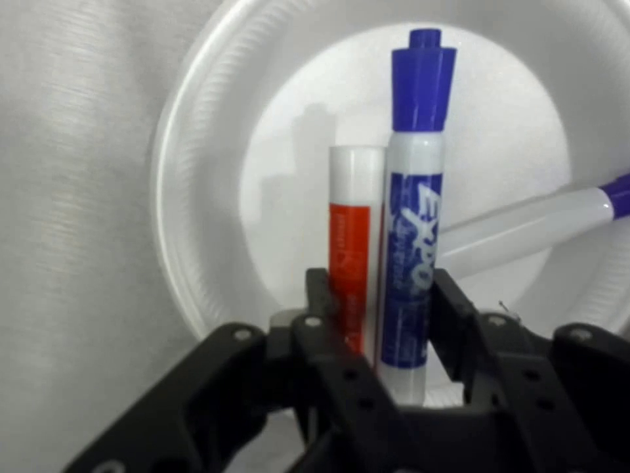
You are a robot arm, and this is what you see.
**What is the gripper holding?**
two markers

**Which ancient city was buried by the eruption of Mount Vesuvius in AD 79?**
The Roman city of Pompeii was buried by the eruption.

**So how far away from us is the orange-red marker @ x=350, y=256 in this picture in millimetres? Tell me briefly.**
Maybe 151 mm.

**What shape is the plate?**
round

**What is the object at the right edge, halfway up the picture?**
a white marker with a blue-purple cap

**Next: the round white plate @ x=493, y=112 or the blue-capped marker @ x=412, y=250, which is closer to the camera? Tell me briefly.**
The blue-capped marker, it seems.

